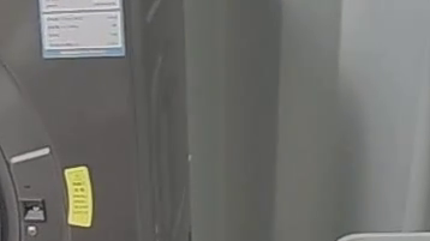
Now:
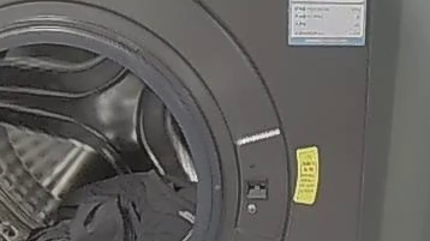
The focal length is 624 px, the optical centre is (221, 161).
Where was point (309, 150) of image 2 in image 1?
[78, 169]
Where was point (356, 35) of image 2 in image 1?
[113, 44]
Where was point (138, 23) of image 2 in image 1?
out of view
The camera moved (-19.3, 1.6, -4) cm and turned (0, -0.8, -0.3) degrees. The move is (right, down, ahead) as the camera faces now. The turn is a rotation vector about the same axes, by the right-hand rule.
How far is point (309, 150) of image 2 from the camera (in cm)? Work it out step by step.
In image 1: (78, 169)
Lens distortion: small
Corrected for the turn = (78, 169) rotated by (0, 0.8, 0.3) degrees = (87, 168)
Shift in x = 87 - 309 = -222 px
Pixels from centre = 87 - 221 = -134 px
Depth = (focal length × move right - pixels from centre × move ahead) / shift = (624 × (-19.3) - (-134) × (-4)) / (-222) = (-12043.2 - 536) / (-222) = -12579.2 / (-222) = 56.7 cm
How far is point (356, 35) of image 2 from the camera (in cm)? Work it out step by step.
In image 1: (113, 44)
Lens distortion: small
Corrected for the turn = (113, 44) rotated by (0, 0.8, 0.3) degrees = (123, 44)
Shift in x = 123 - 356 = -233 px
Pixels from centre = 123 - 221 = -98 px
Depth = (focal length × move right - pixels from centre × move ahead) / shift = (624 × (-19.3) - (-98) × (-4)) / (-233) = (-12043.2 - 392) / (-233) = -12435.2 / (-233) = 53.4 cm
